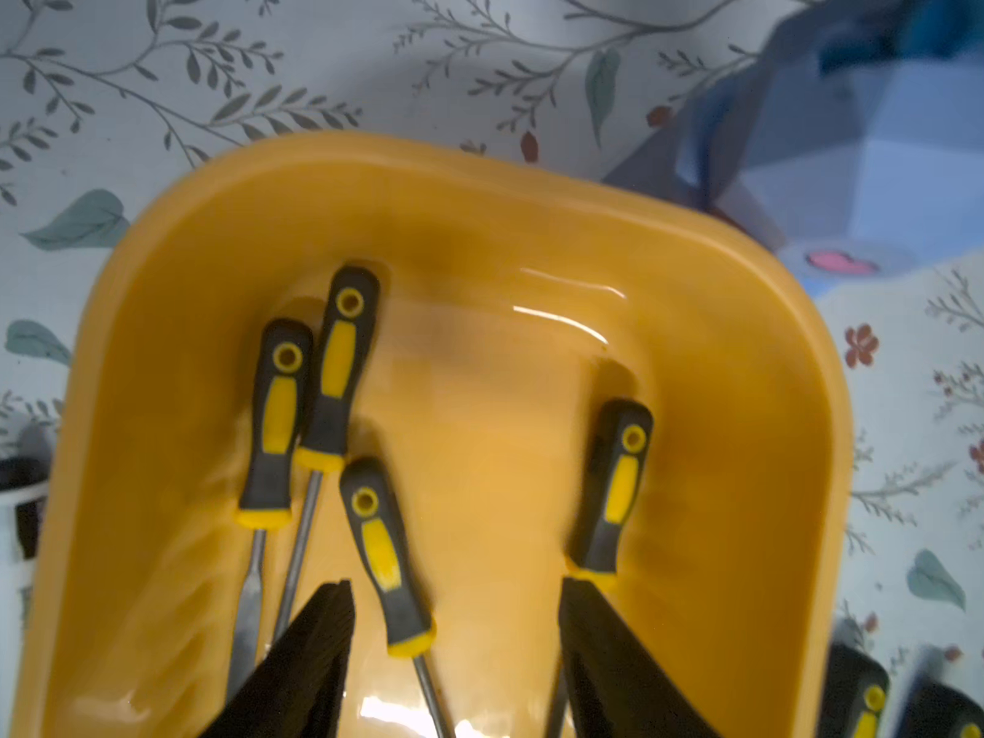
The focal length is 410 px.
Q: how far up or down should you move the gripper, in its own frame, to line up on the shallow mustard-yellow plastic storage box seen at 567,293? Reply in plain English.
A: The TCP, moving up or down in gripper coordinates to center on the shallow mustard-yellow plastic storage box seen at 567,293, needs to go 1.8 inches up.
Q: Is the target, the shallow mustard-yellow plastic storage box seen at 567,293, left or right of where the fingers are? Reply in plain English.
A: The lateral correction needed for the shallow mustard-yellow plastic storage box seen at 567,293 is to the right.
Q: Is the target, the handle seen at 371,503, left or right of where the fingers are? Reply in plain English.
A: The lateral correction needed for the handle seen at 371,503 is to the left.
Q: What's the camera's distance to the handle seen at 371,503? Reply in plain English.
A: The depth at the handle seen at 371,503 is 5.2 inches.
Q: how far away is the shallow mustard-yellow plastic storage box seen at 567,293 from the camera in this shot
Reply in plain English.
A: Measured from the camera, the shallow mustard-yellow plastic storage box seen at 567,293 is 5.5 inches away.
